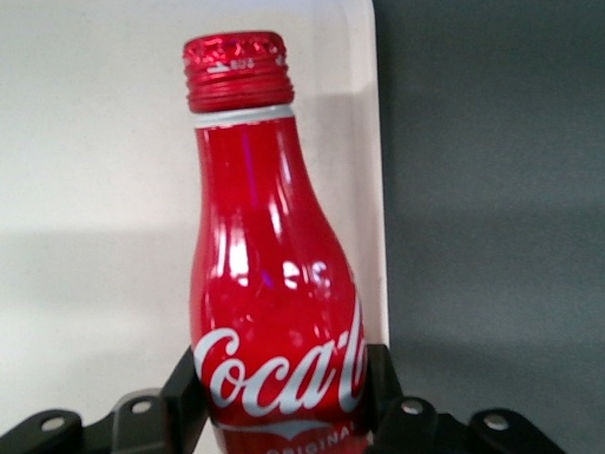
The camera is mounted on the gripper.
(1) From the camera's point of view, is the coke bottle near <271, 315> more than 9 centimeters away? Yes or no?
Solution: yes
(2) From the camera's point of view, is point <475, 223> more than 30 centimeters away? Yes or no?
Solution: no
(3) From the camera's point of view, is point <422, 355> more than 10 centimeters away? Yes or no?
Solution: yes
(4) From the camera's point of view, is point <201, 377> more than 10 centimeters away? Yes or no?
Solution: yes
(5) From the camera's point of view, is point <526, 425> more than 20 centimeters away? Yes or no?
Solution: no
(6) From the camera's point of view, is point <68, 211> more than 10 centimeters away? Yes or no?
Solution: yes
